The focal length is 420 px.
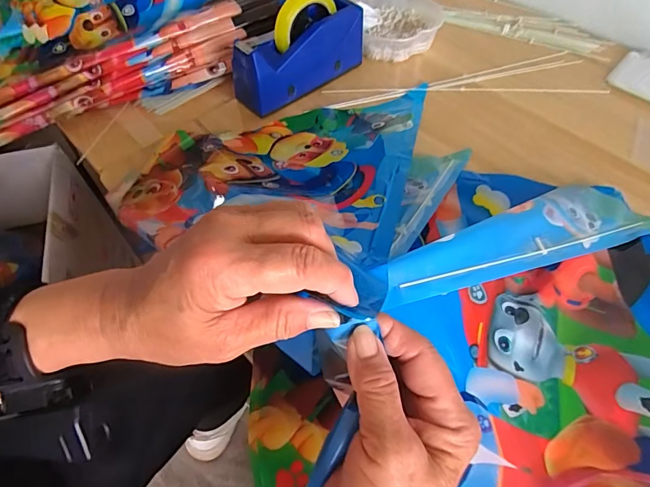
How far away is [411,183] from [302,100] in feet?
0.757

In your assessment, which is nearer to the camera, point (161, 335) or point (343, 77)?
point (161, 335)

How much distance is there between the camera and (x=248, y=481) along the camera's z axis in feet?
2.587

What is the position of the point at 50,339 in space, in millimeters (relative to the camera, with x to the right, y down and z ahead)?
(-135, 47, 205)

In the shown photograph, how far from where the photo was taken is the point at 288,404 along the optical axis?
1.257 feet

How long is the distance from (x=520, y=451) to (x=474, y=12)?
72.6cm

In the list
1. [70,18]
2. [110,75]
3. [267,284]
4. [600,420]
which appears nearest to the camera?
[267,284]

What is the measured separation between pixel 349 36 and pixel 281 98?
5.43 inches

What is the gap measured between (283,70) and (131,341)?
1.506 feet

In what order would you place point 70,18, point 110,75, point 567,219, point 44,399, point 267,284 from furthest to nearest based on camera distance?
point 70,18
point 110,75
point 567,219
point 44,399
point 267,284

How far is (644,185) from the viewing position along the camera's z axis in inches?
21.30

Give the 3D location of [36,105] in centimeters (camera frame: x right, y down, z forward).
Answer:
(-39.7, -19.0, 56.1)

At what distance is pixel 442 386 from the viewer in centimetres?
20.9

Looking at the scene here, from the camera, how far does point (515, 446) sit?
362 mm

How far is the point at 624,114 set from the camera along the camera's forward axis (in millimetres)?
607

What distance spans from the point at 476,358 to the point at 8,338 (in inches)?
13.46

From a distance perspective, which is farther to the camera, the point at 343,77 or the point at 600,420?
the point at 343,77

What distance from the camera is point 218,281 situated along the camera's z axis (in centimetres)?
17.8

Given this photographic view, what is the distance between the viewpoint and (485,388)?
0.373 meters

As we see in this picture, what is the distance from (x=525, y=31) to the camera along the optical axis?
71.4 cm

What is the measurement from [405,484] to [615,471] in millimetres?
285

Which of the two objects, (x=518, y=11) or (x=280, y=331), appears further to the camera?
(x=518, y=11)

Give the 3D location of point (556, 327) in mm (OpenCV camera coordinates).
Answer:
(225, 81, 423)
